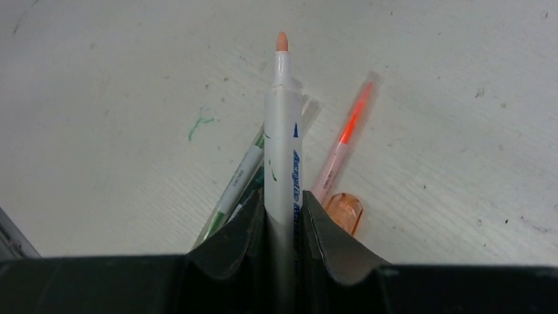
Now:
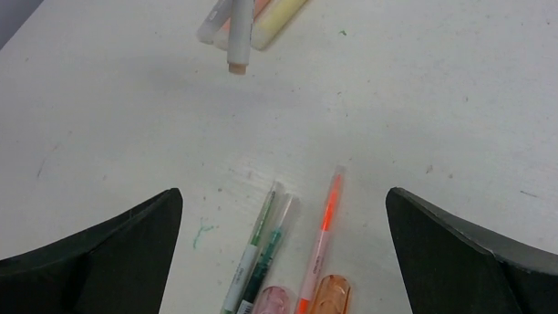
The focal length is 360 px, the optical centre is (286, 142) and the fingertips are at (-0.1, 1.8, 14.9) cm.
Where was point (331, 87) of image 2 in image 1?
out of view
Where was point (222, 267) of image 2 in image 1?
[218, 166]
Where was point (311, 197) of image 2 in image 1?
[332, 103]
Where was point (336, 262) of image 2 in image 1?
[352, 180]
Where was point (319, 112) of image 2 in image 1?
[358, 4]
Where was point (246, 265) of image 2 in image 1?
[247, 167]
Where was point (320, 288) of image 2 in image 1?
[329, 205]
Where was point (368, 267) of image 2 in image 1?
[386, 192]
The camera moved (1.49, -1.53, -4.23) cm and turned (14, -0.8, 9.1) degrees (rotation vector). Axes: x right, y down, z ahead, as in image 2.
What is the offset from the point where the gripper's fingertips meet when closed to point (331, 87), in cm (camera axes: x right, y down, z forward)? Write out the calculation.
Match in image 1: out of view, so can't triangulate
Depth ~ 32.1 cm
Right of the camera = (x - centre x) * depth / focal length = (331 - 286) * 32.1 / 360 = 4.0 cm
Down from the camera = (y - centre y) * depth / focal length = (87 - 142) * 32.1 / 360 = -4.9 cm
From the fingertips = (right, down, depth) - fingertips = (4.0, -4.9, 32.1) - (-0.1, 1.8, 14.9) = (4.1, -6.7, 17.2) cm
Is that point where the fingertips would close? no
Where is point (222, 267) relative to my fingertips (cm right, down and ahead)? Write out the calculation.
Match in image 1: (218, 166)
Lens distortion: small, but the parallax is too slight for a reliable depth
Depth ~ 27.8 cm
Right of the camera = (x - centre x) * depth / focal length = (222 - 286) * 27.8 / 360 = -4.9 cm
Down from the camera = (y - centre y) * depth / focal length = (267 - 142) * 27.8 / 360 = 9.7 cm
From the fingertips = (right, down, depth) - fingertips = (-4.9, 9.7, 27.8) - (-0.1, 1.8, 14.9) = (-4.8, 7.9, 12.9) cm
Is that point where the fingertips would close? no
